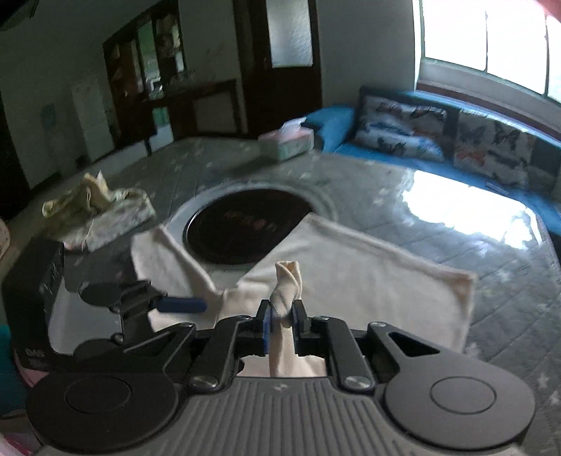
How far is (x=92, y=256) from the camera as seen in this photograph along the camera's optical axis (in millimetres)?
408

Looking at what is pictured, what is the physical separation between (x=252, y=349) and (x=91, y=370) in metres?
0.06

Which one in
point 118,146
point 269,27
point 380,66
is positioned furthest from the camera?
point 118,146

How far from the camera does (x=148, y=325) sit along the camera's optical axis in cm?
29.3

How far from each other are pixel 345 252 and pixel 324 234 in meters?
0.05

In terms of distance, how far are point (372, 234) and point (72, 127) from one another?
15.150 ft

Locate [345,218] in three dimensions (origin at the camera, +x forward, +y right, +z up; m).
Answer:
(0.434, 0.109, 0.045)

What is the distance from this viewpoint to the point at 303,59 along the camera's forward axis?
2178 mm

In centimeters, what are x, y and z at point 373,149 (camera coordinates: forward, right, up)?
(147.8, 57.6, 59.3)

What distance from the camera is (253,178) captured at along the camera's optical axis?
0.57 metres

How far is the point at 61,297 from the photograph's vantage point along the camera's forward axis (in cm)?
16.5

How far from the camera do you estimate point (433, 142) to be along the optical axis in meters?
1.43

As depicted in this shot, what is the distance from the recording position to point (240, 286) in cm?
31.2

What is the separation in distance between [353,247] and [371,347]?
0.30m

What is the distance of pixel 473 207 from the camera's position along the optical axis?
1.416 ft

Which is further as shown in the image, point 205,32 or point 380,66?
point 205,32

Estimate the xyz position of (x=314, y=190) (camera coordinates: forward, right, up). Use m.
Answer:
(0.513, 0.068, 0.108)

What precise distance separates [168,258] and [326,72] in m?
2.08

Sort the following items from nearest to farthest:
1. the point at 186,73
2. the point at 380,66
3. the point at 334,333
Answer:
1. the point at 334,333
2. the point at 380,66
3. the point at 186,73

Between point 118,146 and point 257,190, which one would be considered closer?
point 257,190

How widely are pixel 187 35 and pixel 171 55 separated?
53.9 centimetres

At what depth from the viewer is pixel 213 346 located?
7.7cm

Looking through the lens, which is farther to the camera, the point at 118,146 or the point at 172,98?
the point at 118,146
